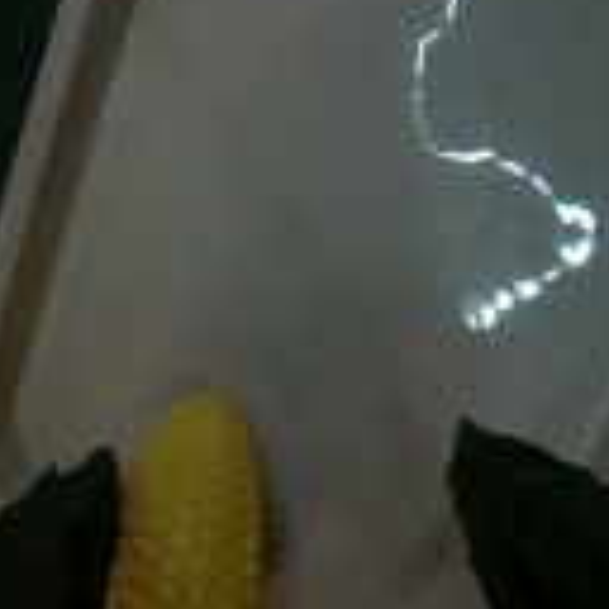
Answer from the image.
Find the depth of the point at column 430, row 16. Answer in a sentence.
The point at column 430, row 16 sits about 16.8 cm away.
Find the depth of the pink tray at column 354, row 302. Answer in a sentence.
The pink tray at column 354, row 302 sits about 17.2 cm away.
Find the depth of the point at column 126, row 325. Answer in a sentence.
The point at column 126, row 325 sits about 17.2 cm away.
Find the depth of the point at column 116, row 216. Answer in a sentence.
The point at column 116, row 216 sits about 17.0 cm away.
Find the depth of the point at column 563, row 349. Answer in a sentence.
The point at column 563, row 349 sits about 17.2 cm away.
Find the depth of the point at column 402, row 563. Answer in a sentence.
The point at column 402, row 563 sits about 17.9 cm away.
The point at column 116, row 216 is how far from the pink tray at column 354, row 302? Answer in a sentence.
That's roughly 5.6 cm.
